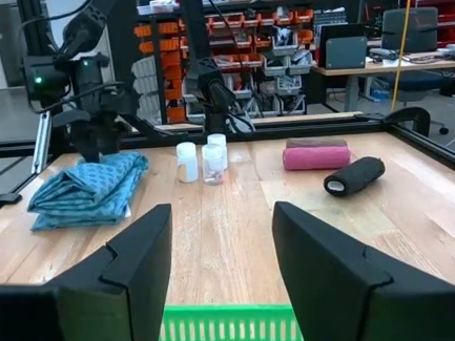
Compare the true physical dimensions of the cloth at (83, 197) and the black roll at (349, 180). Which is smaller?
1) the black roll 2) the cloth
1) the black roll

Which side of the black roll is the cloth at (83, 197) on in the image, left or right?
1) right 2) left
2) left

